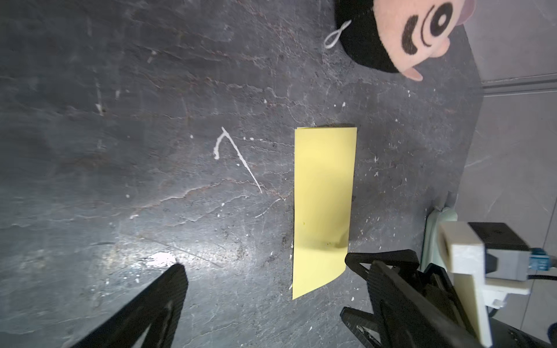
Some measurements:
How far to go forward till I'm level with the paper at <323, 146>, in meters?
0.153m.
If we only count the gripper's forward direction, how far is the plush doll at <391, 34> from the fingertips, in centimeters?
13.7cm.
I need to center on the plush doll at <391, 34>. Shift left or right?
Right.
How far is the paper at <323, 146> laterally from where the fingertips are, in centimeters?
Right: 5.7cm.
